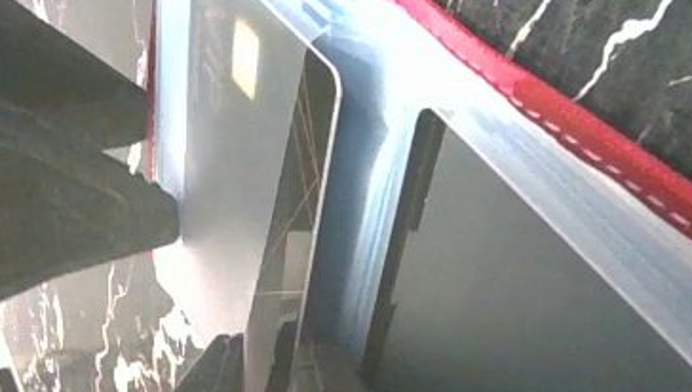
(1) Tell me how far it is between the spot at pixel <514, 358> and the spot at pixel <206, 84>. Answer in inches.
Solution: 3.2 in
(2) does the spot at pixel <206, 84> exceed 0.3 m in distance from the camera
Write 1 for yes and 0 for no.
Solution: 0
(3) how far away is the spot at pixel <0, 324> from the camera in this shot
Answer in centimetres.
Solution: Roughly 52.3 cm from the viewpoint.
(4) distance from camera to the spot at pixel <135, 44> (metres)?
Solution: Maybe 0.214 m.
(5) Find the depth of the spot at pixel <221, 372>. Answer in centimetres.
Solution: That's 11.9 cm.
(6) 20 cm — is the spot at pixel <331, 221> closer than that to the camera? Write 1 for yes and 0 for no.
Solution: 1
